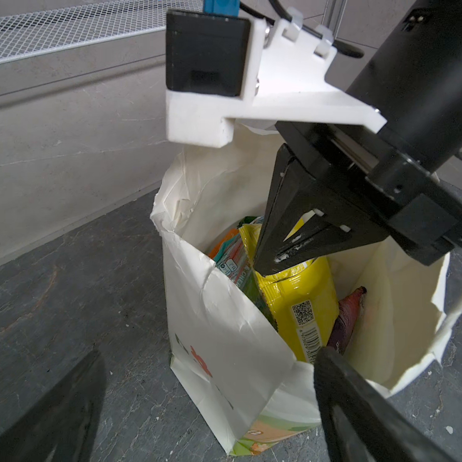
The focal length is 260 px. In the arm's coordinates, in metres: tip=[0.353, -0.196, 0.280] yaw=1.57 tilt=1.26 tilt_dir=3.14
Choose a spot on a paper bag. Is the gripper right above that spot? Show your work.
Paper bag: pixel (245, 380)
Going straight down, the gripper lands at: (212, 454)
Gap right in the image ≈ 0.020 m
Gap up in the image ≈ 0.013 m
Image right, in the arm's axes = (cos(yaw), sin(yaw)) = (cos(1.57), sin(1.57)) = (0.001, 1.000)
Image up, in the arm's axes = (-sin(yaw), cos(yaw)) = (-1.000, 0.001)
Move = gap right · image right + gap up · image up = 0.020 · (0.001, 1.000) + 0.013 · (-1.000, 0.001) = (-0.013, 0.020) m
Target = tip + move = (0.353, -0.196) + (-0.013, 0.020) = (0.340, -0.176) m
Length of the move = √((-0.013)² + 0.020²) = 0.024 m
Lined up (within 0.02 m)? 0.024 ≥ 0.02, so no
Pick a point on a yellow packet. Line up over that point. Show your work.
Yellow packet: pixel (299, 292)
Going straight down, the gripper lands at: (212, 454)
Gap right in the image ≈ 0.072 m
Gap up in the image ≈ 0.077 m
Image right, in the arm's axes = (cos(yaw), sin(yaw)) = (cos(1.57), sin(1.57)) = (0.001, 1.000)
Image up, in the arm's axes = (-sin(yaw), cos(yaw)) = (-1.000, 0.001)
Move = gap right · image right + gap up · image up = 0.072 · (0.001, 1.000) + 0.077 · (-1.000, 0.001) = (-0.077, 0.072) m
Target = tip + move = (0.353, -0.196) + (-0.077, 0.072) = (0.276, -0.124) m
Length of the move = √((-0.077)² + 0.072²) = 0.105 m
Lined up to begin with (within 0.02 m)? 0.105 ≥ 0.02, so no
